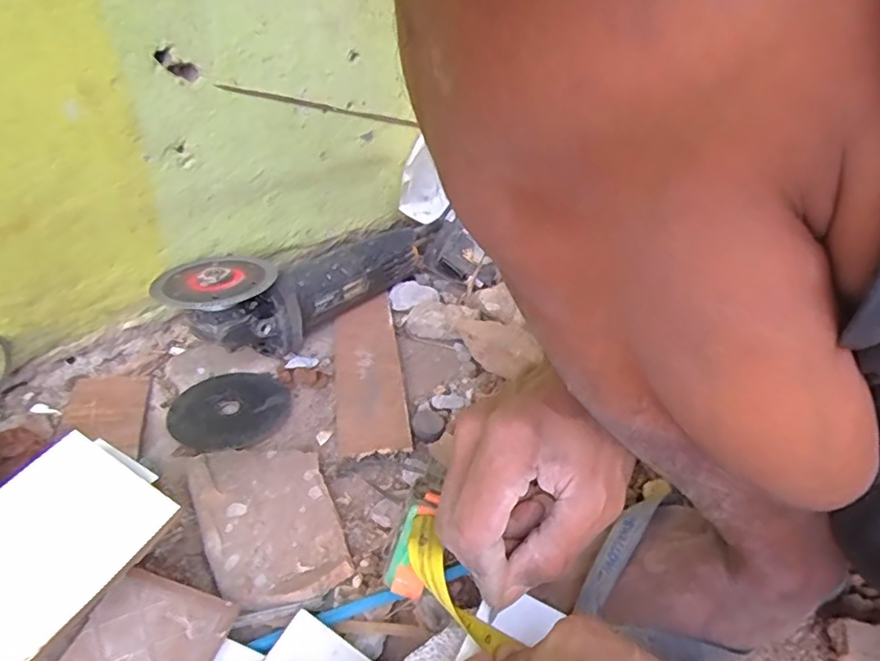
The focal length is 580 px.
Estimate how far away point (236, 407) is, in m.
0.495
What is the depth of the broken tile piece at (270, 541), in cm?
40.9
